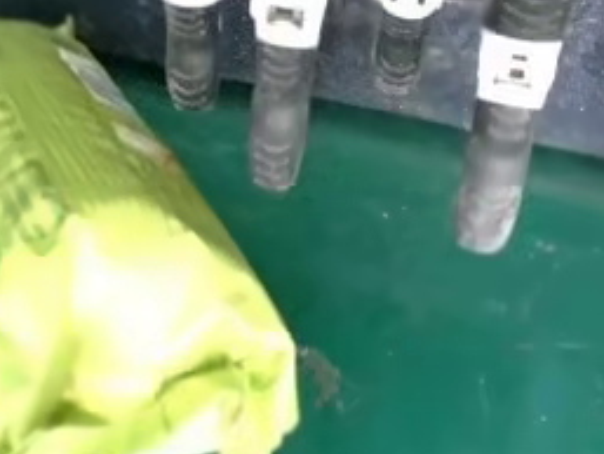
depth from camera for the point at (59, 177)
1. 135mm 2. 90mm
1

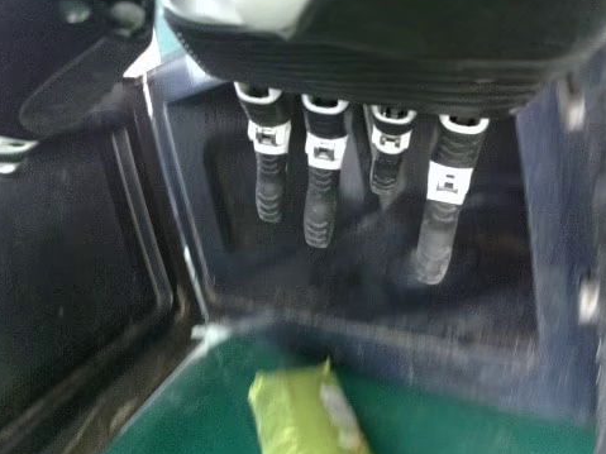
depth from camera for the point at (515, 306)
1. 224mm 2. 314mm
1

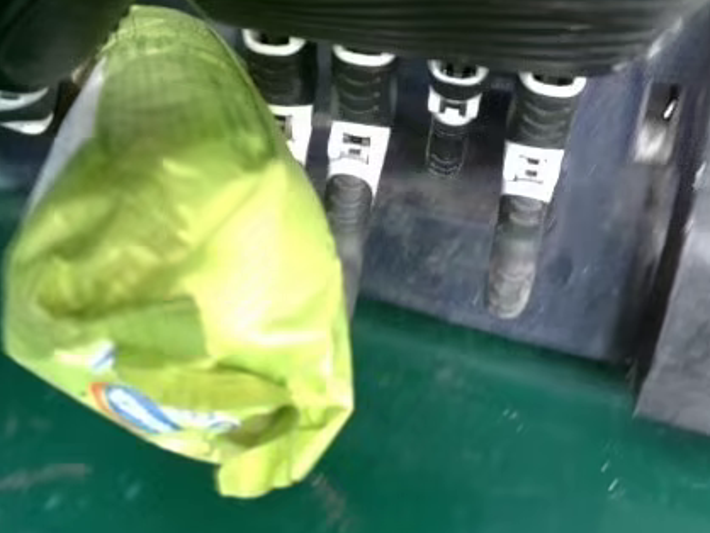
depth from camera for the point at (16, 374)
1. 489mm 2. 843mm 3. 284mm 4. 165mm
4

